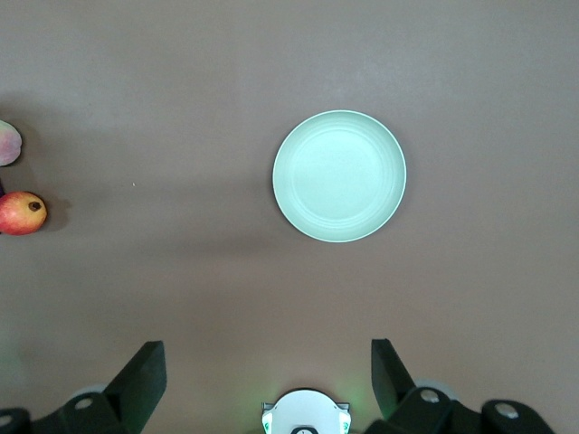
Q: Would pixel x=302, y=171 be more than 34 centimetres from the camera in this shot?
A: yes
Q: which one is more distant pixel x=109, y=37 or pixel x=361, y=418
A: I'd go with pixel x=361, y=418.
Q: Is pixel x=377, y=126 in excess of 70 centimetres from the lens?
A: no
